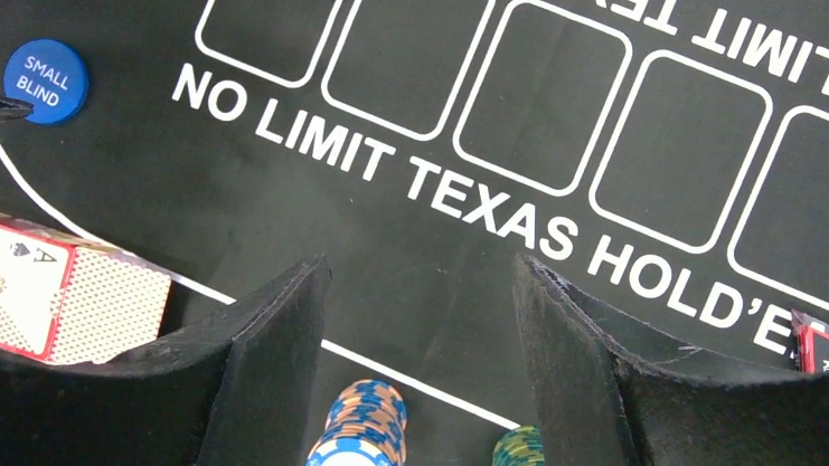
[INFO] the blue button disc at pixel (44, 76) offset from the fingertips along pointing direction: 16.2cm
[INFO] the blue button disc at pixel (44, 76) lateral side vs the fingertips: Left
